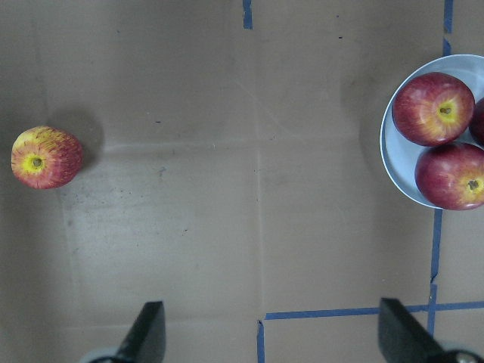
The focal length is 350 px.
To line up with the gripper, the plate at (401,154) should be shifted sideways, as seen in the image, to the left.
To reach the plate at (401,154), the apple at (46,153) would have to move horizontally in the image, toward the right.
